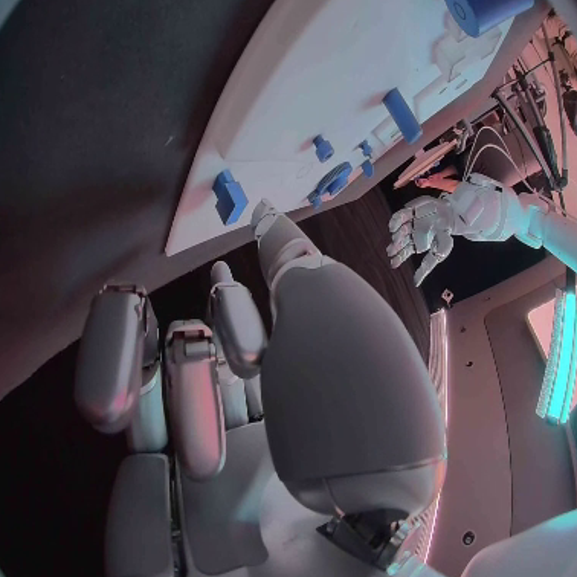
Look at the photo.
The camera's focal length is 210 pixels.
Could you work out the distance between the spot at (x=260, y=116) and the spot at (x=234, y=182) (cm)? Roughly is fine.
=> Roughly 5 centimeters.
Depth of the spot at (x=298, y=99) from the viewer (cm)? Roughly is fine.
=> I'd estimate 9 centimeters.
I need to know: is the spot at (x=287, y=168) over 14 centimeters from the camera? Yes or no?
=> yes
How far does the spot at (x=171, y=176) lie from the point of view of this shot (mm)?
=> Estimated at 104 millimeters.
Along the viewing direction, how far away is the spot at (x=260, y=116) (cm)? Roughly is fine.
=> Roughly 9 centimeters.
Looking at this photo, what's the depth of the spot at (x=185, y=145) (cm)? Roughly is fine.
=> Roughly 9 centimeters from the viewpoint.
